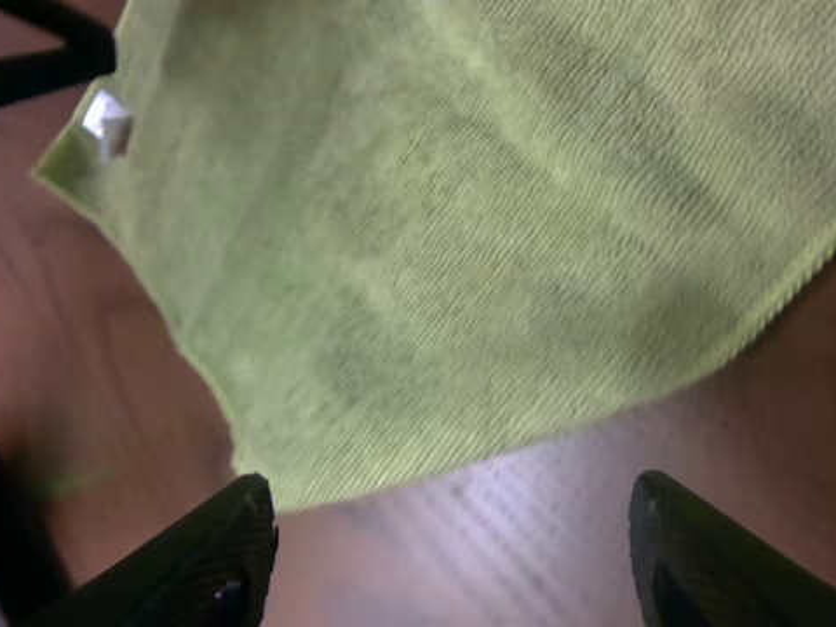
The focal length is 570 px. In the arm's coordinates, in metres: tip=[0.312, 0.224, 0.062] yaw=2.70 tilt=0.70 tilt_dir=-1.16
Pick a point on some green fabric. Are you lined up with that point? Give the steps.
Green fabric: at (467, 209)
Spot straight below the gripper: (586, 440)
Offset right in the image: about -0.039 m
Offset up in the image: about 0.068 m
Image right, in the arm's axes = (cos(yaw), sin(yaw)) = (cos(2.70), sin(2.70)) = (-0.904, 0.427)
Image up, in the arm's axes = (-sin(yaw), cos(yaw)) = (-0.427, -0.904)
Move = offset right * image right + offset up * image up = -0.039 * (-0.904, 0.427) + 0.068 * (-0.427, -0.904) = (0.006, -0.078) m
Target = tip + move = (0.312, 0.224) + (0.006, -0.078) = (0.318, 0.146) m
Distance to move = sqrt(0.006^2 + (-0.078)^2) = 0.078 m
Lined up (within 0.02 m)? 0.078 >= 0.02, so no
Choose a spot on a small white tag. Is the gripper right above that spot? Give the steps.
Small white tag: at (107, 121)
Spot straight below the gripper: (586, 440)
Offset right in the image: about -0.257 m
Offset up in the image: about 0.135 m
Image right, in the arm's axes = (cos(yaw), sin(yaw)) = (cos(2.70), sin(2.70)) = (-0.904, 0.427)
Image up, in the arm's axes = (-sin(yaw), cos(yaw)) = (-0.427, -0.904)
Move = offset right * image right + offset up * image up = -0.257 * (-0.904, 0.427) + 0.135 * (-0.427, -0.904) = (0.175, -0.232) m
Target = tip + move = (0.312, 0.224) + (0.175, -0.232) = (0.487, -0.008) m
Distance to move = sqrt(0.175^2 + (-0.232)^2) = 0.291 m
Lined up (within 0.02 m)? 0.291 >= 0.02, so no
